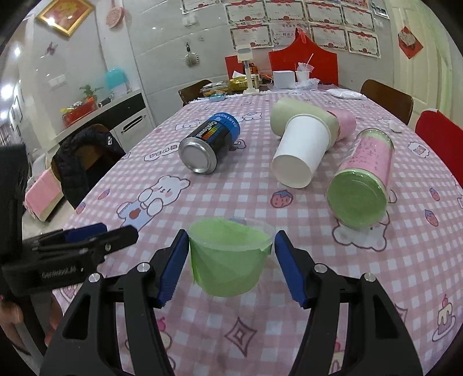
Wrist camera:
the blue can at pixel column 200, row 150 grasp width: 2.3 inches
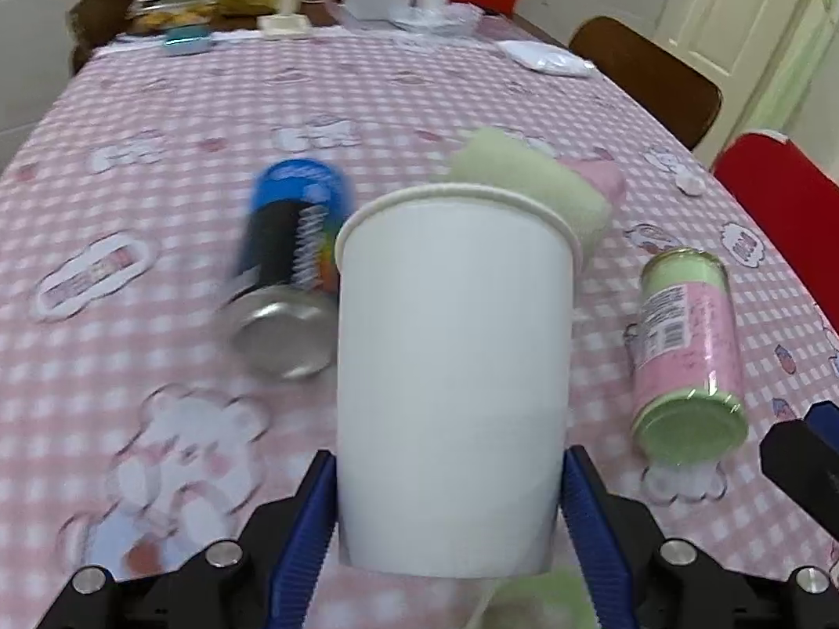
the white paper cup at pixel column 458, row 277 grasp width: 2.2 inches
